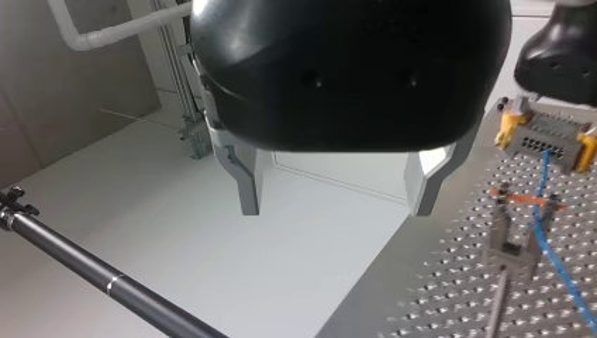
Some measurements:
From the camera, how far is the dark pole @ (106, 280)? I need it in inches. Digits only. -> 20.0
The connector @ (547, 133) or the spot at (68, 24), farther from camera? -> spot at (68, 24)
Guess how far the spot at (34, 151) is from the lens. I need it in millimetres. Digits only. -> 2156
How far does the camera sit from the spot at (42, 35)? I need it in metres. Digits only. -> 2.054
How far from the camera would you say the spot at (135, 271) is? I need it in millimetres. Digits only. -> 1513
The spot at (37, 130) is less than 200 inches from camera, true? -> Yes.
